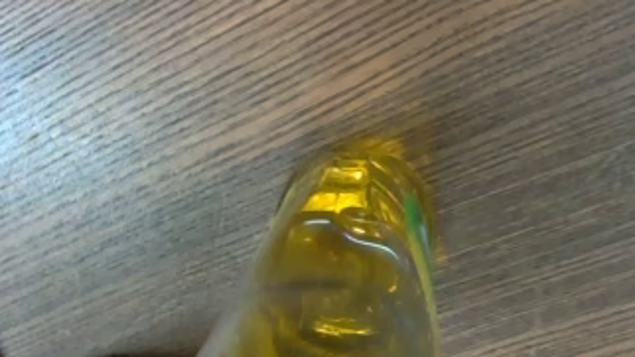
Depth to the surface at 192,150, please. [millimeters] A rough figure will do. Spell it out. one hundred ninety-three millimetres
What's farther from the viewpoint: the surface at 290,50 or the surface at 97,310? the surface at 97,310
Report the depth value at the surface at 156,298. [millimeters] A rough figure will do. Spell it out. two hundred nine millimetres
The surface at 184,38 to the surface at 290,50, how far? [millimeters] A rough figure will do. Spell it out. thirty-one millimetres
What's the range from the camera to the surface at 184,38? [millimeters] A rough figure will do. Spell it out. one hundred eighty-four millimetres
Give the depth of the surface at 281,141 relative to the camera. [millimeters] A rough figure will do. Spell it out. one hundred eighty-nine millimetres
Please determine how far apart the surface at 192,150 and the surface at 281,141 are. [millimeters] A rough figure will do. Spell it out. twenty-seven millimetres
